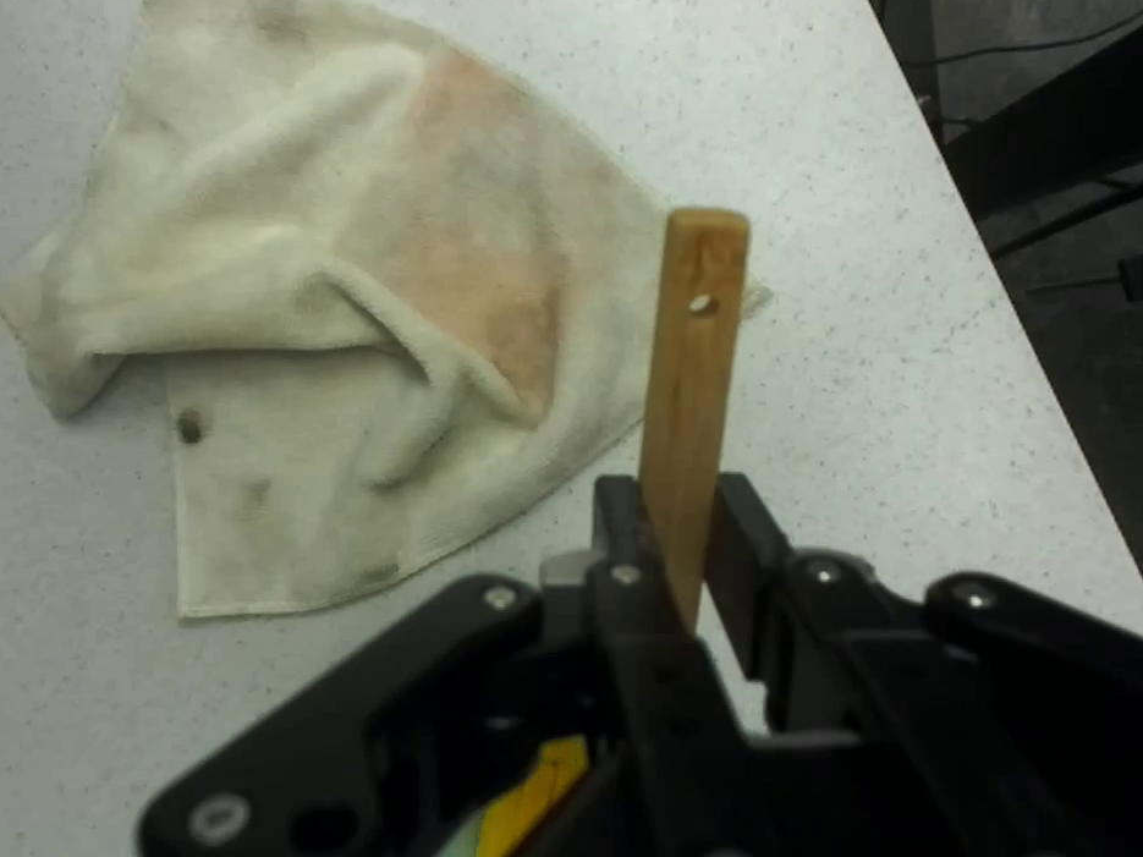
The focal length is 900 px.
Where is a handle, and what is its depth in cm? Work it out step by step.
Position in the image: (690, 357)
Edge pixels: (645, 415), (724, 424)
Size in pixels = sqrt((724 - 645)**2 + (424 - 415)**2) = 80 px
Actual size ~ 1.4 cm
Depth = focal length * actual size / size in pixels = 900 * 1.4 / 80 = 15.8 cm
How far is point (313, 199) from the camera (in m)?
0.369
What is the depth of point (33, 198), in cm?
38.8
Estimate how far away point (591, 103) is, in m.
0.357
